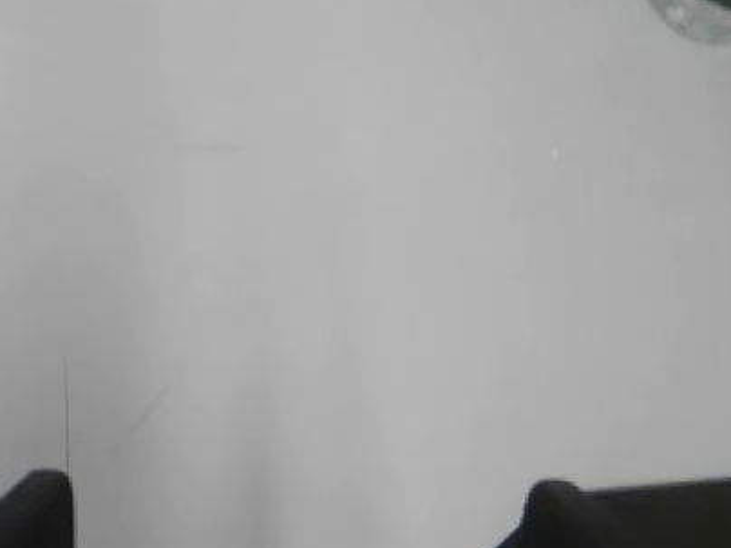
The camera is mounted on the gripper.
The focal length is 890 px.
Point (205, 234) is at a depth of 13 inches.
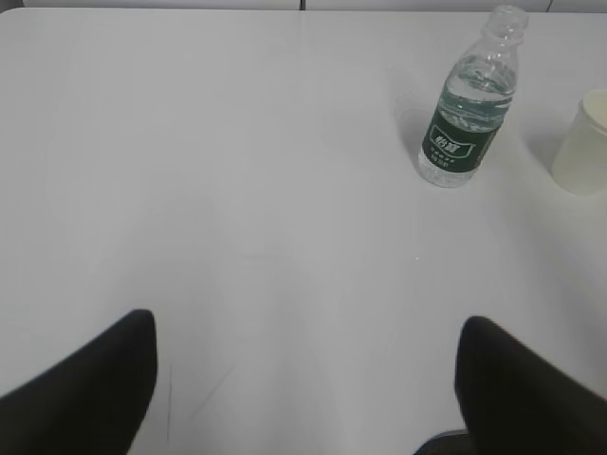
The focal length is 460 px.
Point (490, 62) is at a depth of 13 inches.
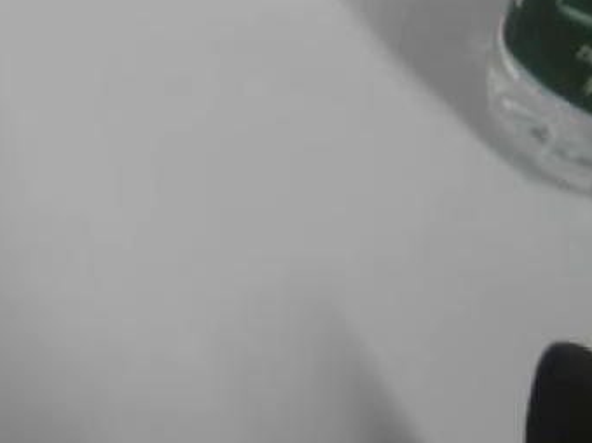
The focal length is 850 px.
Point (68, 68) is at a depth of 8 inches.
